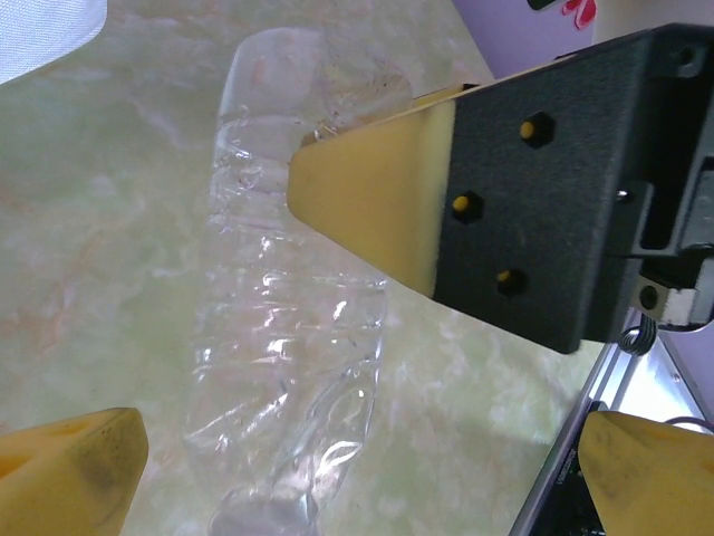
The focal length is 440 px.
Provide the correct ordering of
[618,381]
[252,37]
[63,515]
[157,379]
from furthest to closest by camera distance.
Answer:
[618,381]
[252,37]
[157,379]
[63,515]

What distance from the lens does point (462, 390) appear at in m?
0.382

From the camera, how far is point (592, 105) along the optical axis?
72 mm

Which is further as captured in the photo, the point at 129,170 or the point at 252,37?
the point at 252,37

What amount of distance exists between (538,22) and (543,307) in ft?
1.865

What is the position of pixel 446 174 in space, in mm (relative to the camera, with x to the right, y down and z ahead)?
(16, -16, 77)

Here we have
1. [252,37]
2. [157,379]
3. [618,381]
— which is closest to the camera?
[157,379]

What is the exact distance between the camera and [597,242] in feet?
0.258

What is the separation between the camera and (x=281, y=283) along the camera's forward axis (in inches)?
12.33

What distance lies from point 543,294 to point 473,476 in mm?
337

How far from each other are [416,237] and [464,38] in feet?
1.694

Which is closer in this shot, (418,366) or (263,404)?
(263,404)

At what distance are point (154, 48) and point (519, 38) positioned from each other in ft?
1.471

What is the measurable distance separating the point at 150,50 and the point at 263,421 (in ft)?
0.842

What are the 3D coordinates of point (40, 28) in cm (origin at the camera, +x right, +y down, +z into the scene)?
(-16.1, -12.2, 22.2)

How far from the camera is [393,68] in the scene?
0.427 metres

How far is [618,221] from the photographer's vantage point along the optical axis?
85mm

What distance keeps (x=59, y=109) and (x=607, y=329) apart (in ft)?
0.974

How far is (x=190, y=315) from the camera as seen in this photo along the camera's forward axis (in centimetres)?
26.9

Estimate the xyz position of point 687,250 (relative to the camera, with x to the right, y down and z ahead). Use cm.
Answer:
(7.5, -0.4, 9.9)

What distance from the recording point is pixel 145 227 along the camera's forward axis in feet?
0.871

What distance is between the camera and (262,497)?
269mm

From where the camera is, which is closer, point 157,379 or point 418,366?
point 157,379
